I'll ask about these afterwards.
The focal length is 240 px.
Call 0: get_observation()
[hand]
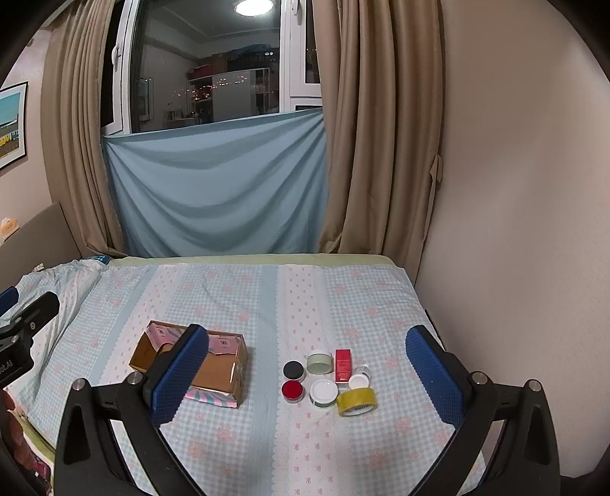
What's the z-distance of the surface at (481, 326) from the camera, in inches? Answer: 25.5 inches
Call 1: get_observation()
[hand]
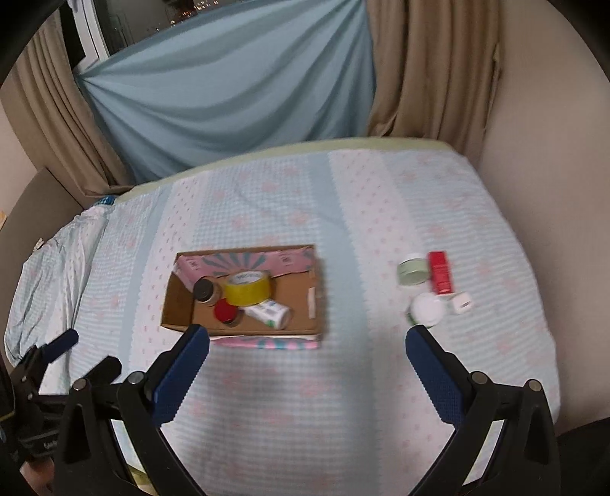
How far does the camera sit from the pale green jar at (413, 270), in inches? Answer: 16.9 inches
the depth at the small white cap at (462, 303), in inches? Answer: 16.6 inches
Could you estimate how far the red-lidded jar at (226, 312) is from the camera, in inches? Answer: 17.8 inches
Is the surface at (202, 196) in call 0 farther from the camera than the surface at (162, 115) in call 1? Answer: yes
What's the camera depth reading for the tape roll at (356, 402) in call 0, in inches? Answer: 16.6 inches
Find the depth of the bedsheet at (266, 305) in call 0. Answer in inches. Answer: 31.0 inches
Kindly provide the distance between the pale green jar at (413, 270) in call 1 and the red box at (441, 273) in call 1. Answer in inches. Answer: 2.9 inches
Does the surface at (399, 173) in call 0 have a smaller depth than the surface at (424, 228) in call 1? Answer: no
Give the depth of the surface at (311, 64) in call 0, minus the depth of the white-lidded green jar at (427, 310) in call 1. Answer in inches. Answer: 15.2 inches
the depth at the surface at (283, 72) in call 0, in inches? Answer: 31.9 inches
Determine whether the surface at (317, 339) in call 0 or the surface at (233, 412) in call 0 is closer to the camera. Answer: the surface at (233, 412) in call 0
